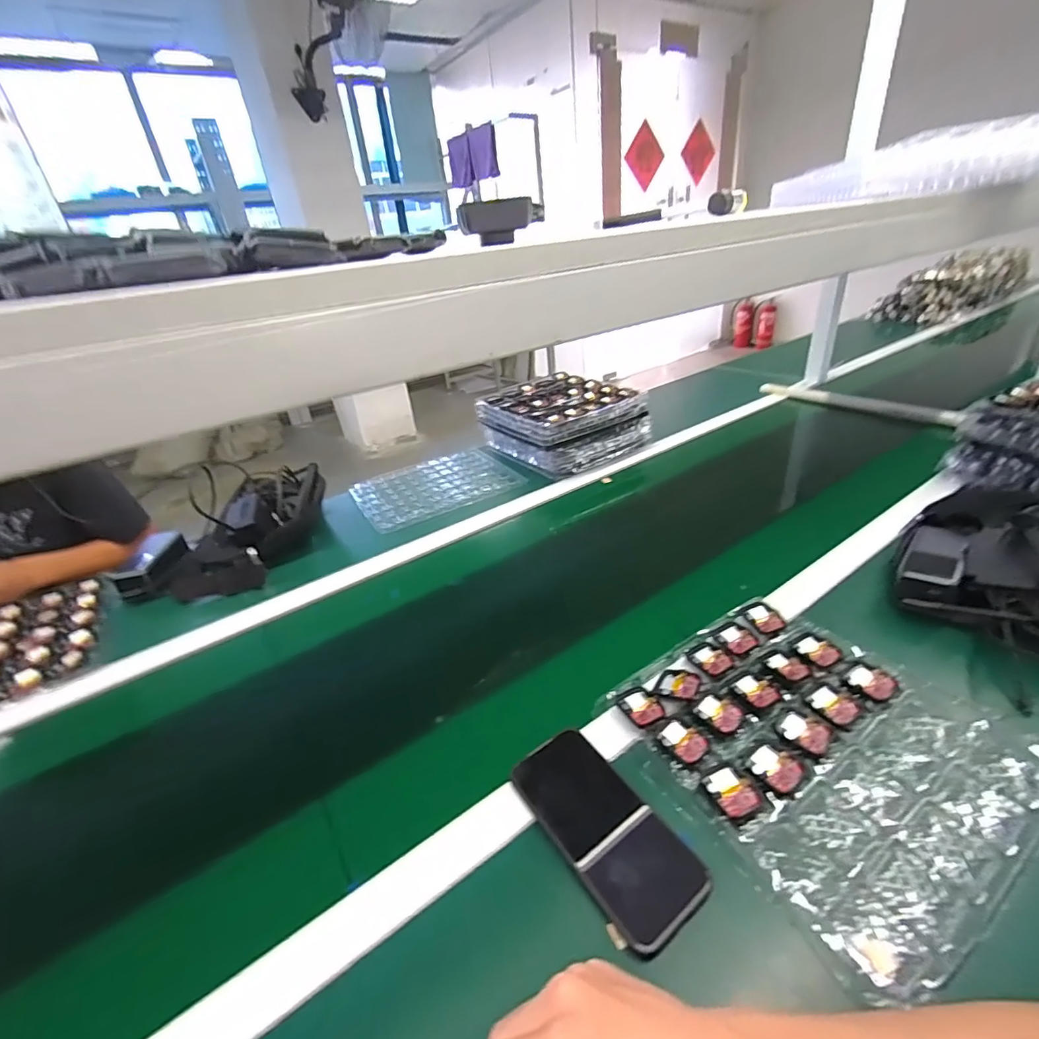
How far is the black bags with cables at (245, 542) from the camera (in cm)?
84.3
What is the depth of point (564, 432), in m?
1.028
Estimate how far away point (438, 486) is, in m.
1.004
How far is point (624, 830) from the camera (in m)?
0.386
